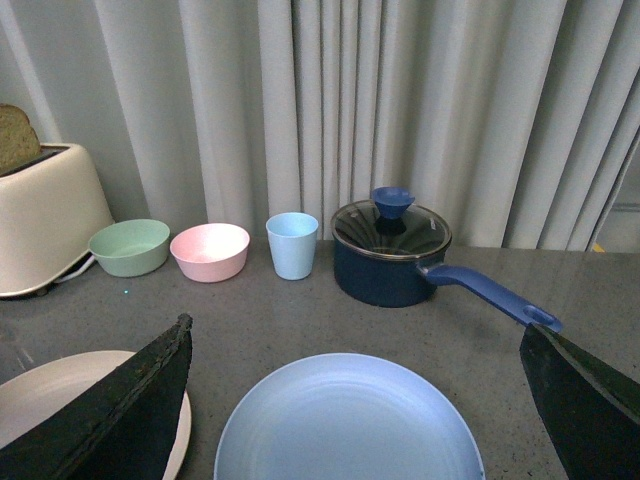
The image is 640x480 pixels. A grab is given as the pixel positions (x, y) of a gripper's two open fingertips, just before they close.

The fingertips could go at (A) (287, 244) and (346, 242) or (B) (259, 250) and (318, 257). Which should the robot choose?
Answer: B

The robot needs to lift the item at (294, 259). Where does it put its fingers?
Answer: [[262, 252], [323, 247]]

